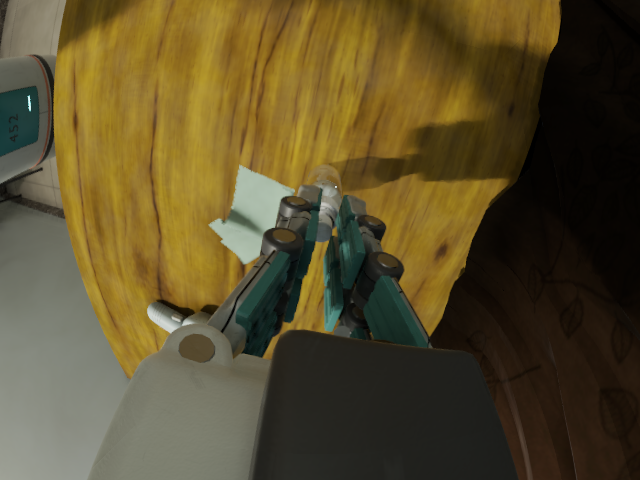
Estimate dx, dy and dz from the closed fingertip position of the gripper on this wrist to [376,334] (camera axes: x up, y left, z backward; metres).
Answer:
(-0.031, -0.018, 0.062)

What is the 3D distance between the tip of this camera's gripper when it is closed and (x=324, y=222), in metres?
0.03

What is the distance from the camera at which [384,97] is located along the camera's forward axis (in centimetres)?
24.4

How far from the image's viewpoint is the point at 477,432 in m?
0.02

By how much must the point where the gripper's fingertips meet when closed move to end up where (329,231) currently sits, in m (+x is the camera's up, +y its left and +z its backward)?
(0.007, -0.005, -0.032)

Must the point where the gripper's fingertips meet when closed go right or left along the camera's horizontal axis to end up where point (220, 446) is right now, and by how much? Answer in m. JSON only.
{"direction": "left", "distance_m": 0.017}

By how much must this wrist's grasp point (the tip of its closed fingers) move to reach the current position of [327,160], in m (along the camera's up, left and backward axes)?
(0.085, -0.007, -0.131)

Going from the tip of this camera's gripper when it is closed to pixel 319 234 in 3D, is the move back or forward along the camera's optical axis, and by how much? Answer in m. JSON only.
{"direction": "forward", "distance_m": 0.033}

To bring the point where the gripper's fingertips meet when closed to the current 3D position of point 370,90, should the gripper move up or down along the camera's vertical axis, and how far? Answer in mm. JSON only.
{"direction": "up", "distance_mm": 151}

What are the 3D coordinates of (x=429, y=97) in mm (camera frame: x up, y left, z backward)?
(148, -113, -240)

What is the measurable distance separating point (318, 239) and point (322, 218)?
15mm

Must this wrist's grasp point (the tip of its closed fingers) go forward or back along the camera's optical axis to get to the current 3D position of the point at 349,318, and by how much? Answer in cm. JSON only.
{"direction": "back", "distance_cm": 4.0}

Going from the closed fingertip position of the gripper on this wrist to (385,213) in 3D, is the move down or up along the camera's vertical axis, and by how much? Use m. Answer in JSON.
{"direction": "up", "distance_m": 0.032}

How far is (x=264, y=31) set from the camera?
0.21 m

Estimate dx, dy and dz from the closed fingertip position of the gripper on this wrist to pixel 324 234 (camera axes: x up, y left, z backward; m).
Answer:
(0.005, -0.002, -0.033)

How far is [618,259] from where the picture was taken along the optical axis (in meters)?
0.11

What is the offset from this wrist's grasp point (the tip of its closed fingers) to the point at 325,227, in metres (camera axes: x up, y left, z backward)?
(0.009, -0.002, -0.030)

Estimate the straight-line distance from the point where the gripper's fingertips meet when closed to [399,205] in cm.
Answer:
18.2
